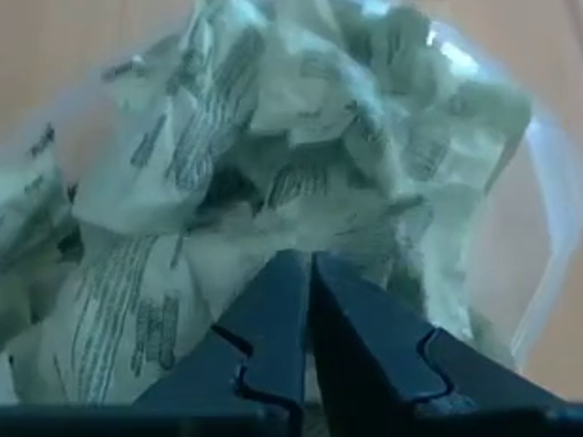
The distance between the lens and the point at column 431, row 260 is 11 centimetres.
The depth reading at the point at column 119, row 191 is 11 centimetres.
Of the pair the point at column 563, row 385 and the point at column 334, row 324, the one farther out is the point at column 563, row 385.
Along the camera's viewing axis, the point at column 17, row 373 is 10 centimetres out.
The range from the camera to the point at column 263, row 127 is 11 centimetres.
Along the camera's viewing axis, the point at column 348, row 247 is 11 centimetres out.
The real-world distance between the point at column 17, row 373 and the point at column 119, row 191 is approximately 3 centimetres.
